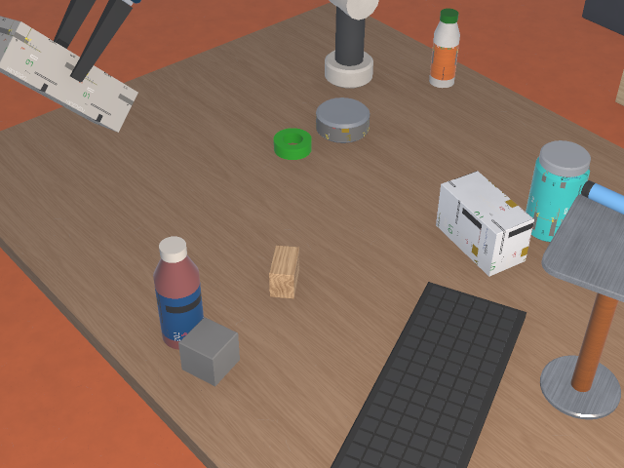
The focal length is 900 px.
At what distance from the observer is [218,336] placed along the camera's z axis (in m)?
1.035

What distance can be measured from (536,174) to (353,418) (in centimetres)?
42.2

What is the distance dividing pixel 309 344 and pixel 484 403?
0.221 m

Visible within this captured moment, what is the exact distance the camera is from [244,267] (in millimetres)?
1195

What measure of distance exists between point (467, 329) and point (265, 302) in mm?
255

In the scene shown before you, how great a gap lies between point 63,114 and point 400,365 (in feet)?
2.430

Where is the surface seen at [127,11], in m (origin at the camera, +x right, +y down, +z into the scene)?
(-0.254, -0.306, 1.250)

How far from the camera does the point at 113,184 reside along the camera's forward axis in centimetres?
132.8

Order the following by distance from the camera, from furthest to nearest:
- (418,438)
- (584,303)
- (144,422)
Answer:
(144,422), (584,303), (418,438)

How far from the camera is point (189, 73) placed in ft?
5.144

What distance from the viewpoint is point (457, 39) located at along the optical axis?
148.8 cm

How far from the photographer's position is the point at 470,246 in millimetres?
1199

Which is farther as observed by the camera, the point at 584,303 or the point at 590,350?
the point at 584,303

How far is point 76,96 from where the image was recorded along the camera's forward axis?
4.158 feet

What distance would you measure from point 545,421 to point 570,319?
171 millimetres

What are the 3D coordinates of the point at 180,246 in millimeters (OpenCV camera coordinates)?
(-146, 14, 1009)

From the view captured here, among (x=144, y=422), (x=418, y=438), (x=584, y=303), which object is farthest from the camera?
(x=144, y=422)

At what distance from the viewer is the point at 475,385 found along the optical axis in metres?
1.022

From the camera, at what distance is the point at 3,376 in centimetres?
208.2

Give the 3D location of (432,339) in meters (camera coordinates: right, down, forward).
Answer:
(0.144, 0.127, 1.075)

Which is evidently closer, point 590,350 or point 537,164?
point 590,350

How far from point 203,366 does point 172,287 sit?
0.097 m
